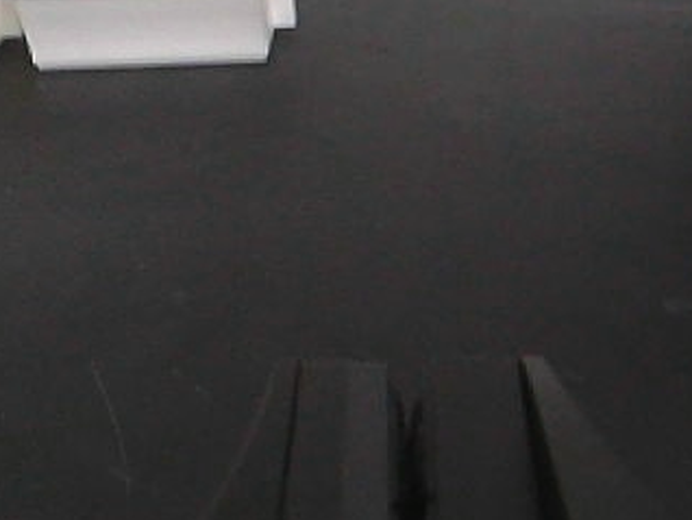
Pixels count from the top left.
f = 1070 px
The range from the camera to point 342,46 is 24.4 inches.
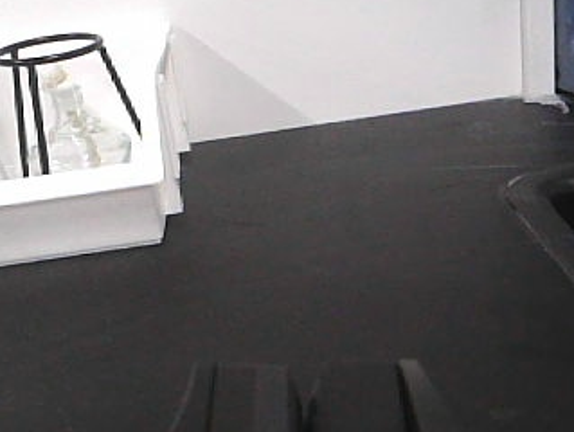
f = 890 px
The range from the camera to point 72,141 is 26.5 inches.
